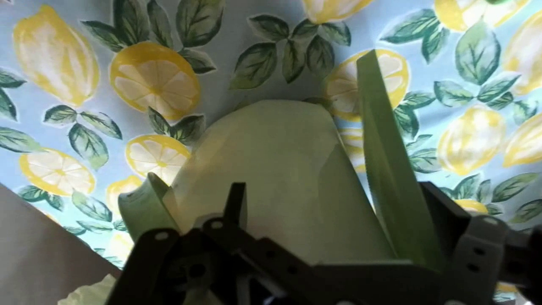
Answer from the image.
How far off is the point at column 87, row 279 from whoever took this picture in cm? Roughly is fine. Don't use digits.
one hundred thirty-seven centimetres
I'm trying to tell which is farther from the camera, the point at column 457, row 56 or the point at column 90, row 178.
the point at column 90, row 178
Need depth of the light-blue tablecloth at column 233, row 51 from the camera. Report lengths in cm. Roughly is fine. Don't use digits.
twenty-seven centimetres
How far is the point at column 474, row 58 from where the picture was taken in cm? Roughly is fine. Don't use digits.
twenty-seven centimetres
Which is closest to the camera between the point at column 479, row 199 and the point at column 463, row 79?
the point at column 463, row 79
What's the length of the vector from the light-blue tablecloth at column 233, row 51 to the point at column 463, row 79 in cm? Roughly is fine. Don't use digits.
twenty-one centimetres
